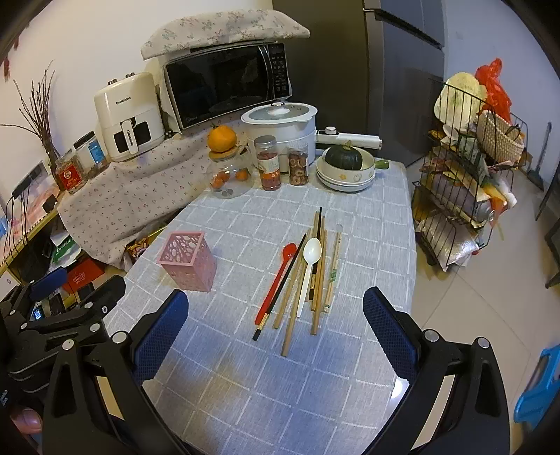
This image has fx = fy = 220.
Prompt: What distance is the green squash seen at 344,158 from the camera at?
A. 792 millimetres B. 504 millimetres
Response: B. 504 millimetres

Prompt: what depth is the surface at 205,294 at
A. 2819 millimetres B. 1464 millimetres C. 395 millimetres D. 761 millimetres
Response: C. 395 millimetres

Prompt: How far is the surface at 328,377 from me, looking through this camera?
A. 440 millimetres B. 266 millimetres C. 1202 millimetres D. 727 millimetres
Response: B. 266 millimetres

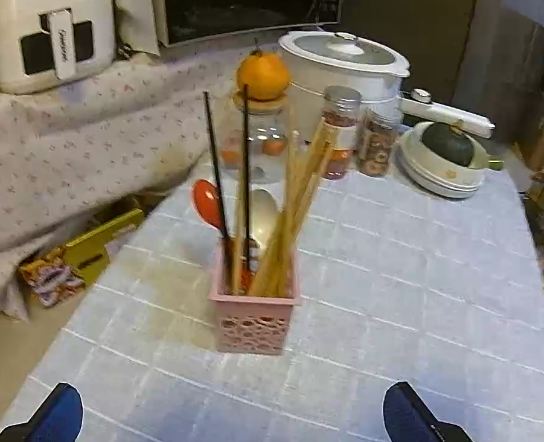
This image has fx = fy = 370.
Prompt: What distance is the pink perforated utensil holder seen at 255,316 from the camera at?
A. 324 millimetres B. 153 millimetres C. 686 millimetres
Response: A. 324 millimetres

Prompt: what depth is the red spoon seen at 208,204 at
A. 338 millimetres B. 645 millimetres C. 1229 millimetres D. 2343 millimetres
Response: A. 338 millimetres

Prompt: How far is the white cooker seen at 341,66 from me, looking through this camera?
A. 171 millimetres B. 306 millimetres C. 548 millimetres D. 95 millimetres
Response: C. 548 millimetres

